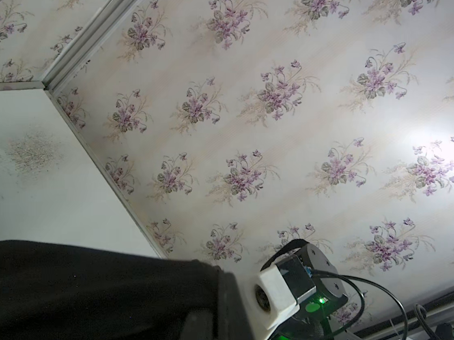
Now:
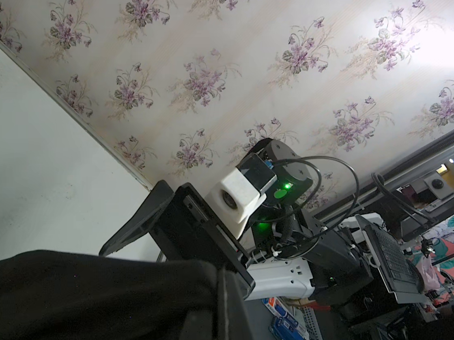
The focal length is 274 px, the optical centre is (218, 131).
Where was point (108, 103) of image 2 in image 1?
[150, 184]
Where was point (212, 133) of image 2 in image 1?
[245, 228]
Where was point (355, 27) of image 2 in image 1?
[394, 151]
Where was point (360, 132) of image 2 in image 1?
[398, 252]
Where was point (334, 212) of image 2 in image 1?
[368, 337]
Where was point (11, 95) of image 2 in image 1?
[71, 172]
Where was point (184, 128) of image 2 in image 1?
[218, 219]
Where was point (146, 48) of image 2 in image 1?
[194, 141]
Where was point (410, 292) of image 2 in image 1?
out of view
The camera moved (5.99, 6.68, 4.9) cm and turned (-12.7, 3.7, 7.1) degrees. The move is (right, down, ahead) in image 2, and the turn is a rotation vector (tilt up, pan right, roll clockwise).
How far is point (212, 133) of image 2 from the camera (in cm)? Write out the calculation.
Match in image 1: (245, 228)
Lens distortion: small, but non-square pixels can throw off triangulation
Depth by eye ≈ 76.1 cm
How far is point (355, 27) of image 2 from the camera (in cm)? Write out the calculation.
Match in image 1: (394, 151)
Lens distortion: small, but non-square pixels can throw off triangulation
Depth by eye ≈ 61.2 cm
